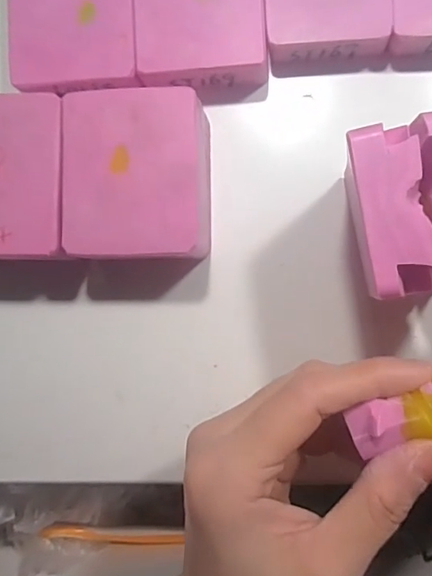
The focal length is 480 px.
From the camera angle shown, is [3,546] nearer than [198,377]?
No

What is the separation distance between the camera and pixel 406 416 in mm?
146

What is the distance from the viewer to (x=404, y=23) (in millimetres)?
195

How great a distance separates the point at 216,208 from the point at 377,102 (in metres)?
0.089

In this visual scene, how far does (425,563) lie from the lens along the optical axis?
274mm

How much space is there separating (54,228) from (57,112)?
0.048 meters

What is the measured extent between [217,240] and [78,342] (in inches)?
3.30

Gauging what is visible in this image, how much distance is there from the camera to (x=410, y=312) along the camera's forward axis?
0.211 m

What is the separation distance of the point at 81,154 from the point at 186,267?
67mm

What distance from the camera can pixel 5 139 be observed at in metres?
0.205

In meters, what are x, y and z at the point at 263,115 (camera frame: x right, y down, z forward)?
(0.023, -0.082, 0.224)

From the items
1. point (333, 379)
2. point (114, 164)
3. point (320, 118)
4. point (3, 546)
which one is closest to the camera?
point (333, 379)

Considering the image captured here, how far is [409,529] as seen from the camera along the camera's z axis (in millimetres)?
273

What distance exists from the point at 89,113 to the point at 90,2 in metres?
0.058

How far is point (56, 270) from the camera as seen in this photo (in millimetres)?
234

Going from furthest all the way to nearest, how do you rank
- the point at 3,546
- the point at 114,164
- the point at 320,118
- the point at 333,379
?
the point at 3,546
the point at 320,118
the point at 114,164
the point at 333,379

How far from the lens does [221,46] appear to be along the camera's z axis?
207 millimetres

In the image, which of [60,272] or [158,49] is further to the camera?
[60,272]

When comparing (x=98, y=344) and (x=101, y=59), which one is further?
(x=98, y=344)

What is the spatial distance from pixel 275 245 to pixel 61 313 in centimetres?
10.9

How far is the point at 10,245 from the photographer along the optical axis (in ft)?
0.667

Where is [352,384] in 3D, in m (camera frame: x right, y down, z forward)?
(0.043, 0.030, 0.150)

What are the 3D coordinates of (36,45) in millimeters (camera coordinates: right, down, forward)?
(-81, -110, 220)
